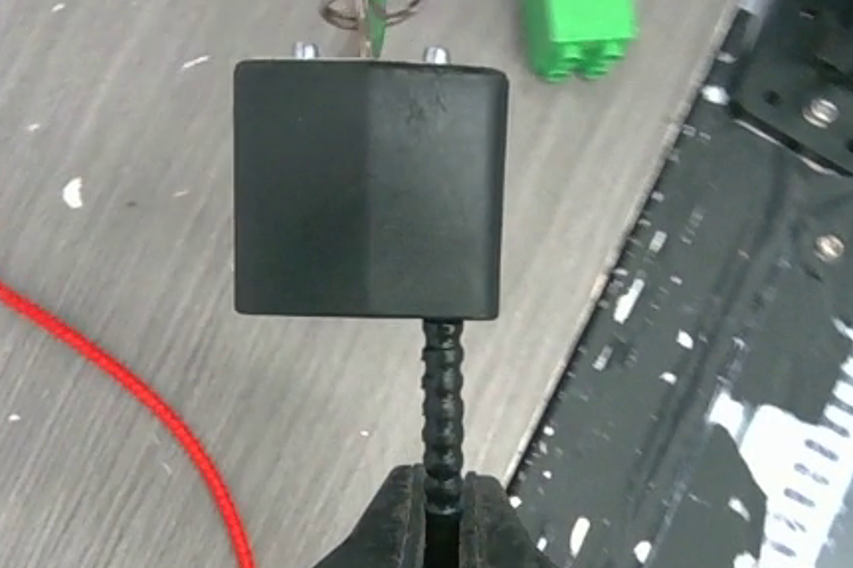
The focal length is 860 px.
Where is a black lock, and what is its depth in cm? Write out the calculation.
Pixel: (369, 137)
Opposite edges: (235, 186), (501, 192)
Span in the image = √((501 − 235)² + (192 − 186)²) = 266 px
Real span ≈ 3.2 cm
Depth = focal length × real span / span in the image = 860 × 3.2 / 266 = 10.3 cm
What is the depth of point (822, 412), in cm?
35.3
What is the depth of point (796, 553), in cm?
35.0
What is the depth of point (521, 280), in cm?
33.5
